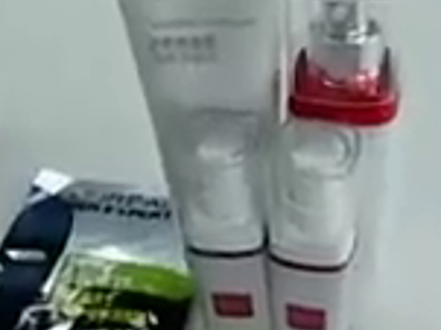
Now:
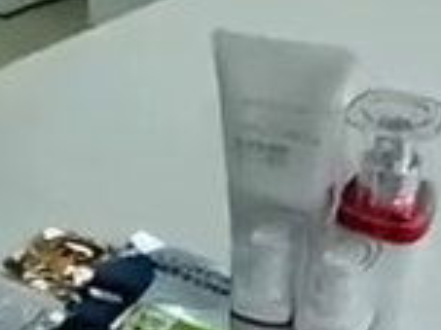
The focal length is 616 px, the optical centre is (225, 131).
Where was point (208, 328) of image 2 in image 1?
[153, 263]
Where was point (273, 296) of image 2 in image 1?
[240, 220]
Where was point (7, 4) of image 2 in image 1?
out of view
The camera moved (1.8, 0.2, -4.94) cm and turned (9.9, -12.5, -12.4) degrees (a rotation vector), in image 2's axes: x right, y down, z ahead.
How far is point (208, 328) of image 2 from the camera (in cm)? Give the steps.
Same point in image 1: (153, 263)
Lens distortion: too large to triangulate
Depth ≈ 34.6 cm
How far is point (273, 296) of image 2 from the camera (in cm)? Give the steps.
Same point in image 1: (240, 220)
Lens distortion: too large to triangulate
Depth ≈ 23.8 cm
